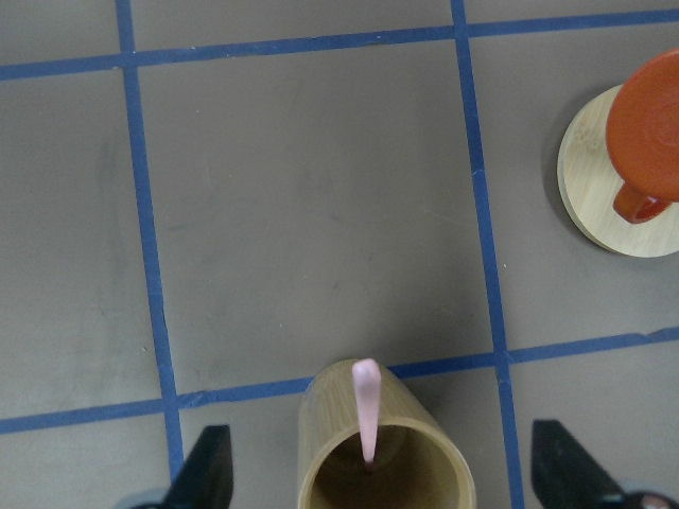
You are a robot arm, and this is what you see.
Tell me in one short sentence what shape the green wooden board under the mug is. The wooden board is round, but it is a pale natural wood colour, not green.
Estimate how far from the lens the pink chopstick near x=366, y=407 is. 16.8 centimeters.
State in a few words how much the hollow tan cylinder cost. Can't tell from the photo.
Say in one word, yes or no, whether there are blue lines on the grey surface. Yes
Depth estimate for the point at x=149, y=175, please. 34.1 centimeters.
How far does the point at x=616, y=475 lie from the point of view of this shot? 36.4 centimeters.
